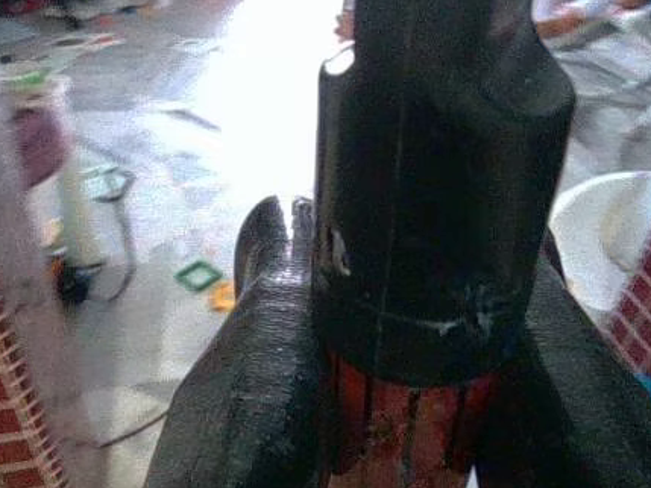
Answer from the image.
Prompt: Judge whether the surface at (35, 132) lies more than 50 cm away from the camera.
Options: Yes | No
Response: Yes

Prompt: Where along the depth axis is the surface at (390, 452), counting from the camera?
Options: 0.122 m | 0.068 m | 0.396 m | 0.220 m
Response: 0.068 m

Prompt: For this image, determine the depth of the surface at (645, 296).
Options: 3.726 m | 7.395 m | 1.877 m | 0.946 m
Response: 0.946 m

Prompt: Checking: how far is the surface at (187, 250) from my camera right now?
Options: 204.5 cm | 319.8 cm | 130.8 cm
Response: 130.8 cm

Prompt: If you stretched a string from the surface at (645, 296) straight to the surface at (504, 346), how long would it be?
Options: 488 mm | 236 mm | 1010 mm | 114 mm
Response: 1010 mm

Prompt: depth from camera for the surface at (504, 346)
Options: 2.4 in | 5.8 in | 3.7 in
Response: 2.4 in

